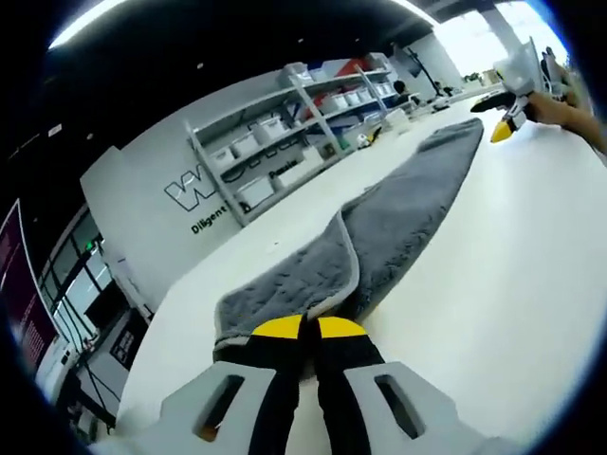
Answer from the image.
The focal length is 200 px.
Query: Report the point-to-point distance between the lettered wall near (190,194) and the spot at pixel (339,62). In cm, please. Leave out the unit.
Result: 408
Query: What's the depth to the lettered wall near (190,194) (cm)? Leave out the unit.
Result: 225
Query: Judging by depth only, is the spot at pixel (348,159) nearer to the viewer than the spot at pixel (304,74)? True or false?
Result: True
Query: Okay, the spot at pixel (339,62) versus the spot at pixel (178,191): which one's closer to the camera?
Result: spot at pixel (178,191)
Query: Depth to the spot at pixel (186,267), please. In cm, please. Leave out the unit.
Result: 220
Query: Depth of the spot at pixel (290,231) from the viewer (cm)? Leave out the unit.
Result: 45
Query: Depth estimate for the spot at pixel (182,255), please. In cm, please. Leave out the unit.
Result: 218
